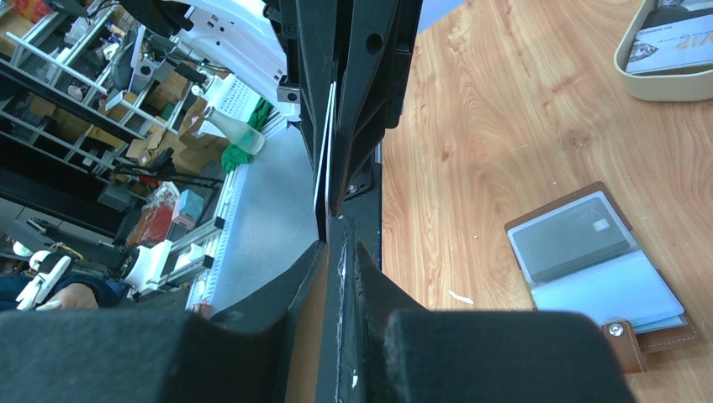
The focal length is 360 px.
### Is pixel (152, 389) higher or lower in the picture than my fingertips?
lower

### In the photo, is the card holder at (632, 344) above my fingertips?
no

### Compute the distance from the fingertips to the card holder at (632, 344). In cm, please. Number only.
25.4

